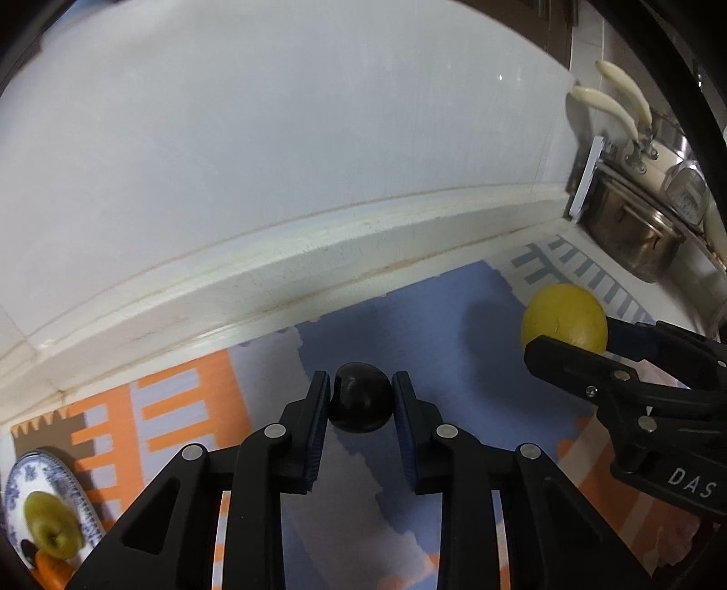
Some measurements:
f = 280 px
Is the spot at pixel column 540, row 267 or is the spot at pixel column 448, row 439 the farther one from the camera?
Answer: The spot at pixel column 540, row 267
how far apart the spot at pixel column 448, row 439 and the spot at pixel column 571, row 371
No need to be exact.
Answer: 6 centimeters
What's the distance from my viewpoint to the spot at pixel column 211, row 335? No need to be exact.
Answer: 19 centimeters
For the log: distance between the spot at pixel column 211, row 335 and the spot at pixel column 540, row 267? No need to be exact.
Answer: 32 centimeters
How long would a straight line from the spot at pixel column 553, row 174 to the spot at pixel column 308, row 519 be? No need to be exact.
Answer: 48 centimeters
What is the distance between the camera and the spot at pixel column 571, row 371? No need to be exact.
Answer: 8 centimeters
